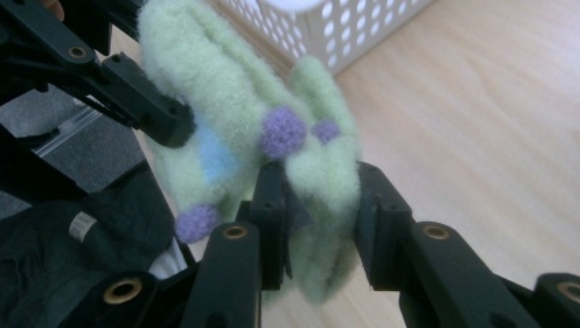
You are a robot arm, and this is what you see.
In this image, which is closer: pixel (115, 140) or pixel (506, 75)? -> Pixel (506, 75).
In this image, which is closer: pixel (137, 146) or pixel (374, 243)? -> Pixel (374, 243).
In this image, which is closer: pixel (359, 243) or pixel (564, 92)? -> Pixel (359, 243).
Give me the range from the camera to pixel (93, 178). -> 108.2 centimeters.
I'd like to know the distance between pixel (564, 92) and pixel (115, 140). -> 126.5 centimeters.
